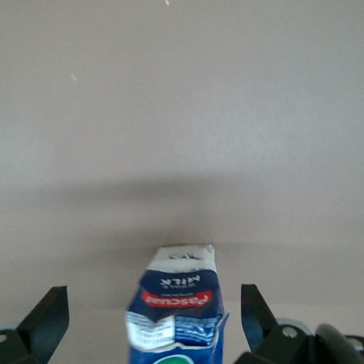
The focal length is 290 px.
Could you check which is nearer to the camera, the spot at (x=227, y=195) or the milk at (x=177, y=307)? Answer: the milk at (x=177, y=307)
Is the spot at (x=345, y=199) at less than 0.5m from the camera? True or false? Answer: true
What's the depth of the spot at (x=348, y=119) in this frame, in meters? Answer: 0.364m
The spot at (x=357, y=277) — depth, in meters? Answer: 0.376m
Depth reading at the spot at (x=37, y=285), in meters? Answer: 0.414m
